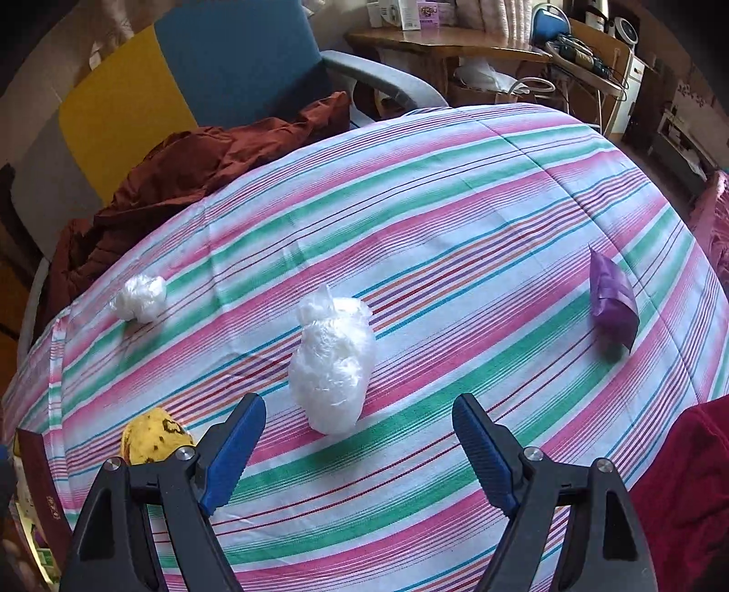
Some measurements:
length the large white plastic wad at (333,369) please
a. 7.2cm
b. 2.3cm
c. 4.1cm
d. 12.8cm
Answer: a.
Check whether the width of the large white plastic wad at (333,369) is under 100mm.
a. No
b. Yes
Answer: b.
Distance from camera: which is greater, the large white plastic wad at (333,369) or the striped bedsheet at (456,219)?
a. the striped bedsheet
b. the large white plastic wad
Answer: a.
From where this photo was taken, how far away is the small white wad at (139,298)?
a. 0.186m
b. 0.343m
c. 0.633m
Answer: a.
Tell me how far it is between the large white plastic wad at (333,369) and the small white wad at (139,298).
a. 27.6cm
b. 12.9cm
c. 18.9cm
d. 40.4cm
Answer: c.
